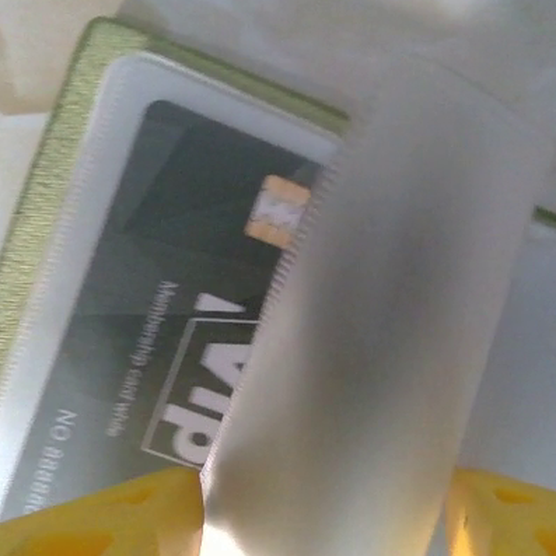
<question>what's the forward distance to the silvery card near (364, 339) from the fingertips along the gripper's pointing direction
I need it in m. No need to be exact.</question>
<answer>0.01 m</answer>
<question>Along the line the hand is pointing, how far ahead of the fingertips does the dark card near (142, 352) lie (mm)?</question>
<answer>12 mm</answer>
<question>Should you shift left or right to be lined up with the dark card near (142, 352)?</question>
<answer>Left</answer>
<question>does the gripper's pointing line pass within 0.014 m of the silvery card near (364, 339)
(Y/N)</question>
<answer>N</answer>
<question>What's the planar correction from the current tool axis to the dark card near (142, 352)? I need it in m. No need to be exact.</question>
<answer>0.03 m left and 0.02 m up</answer>
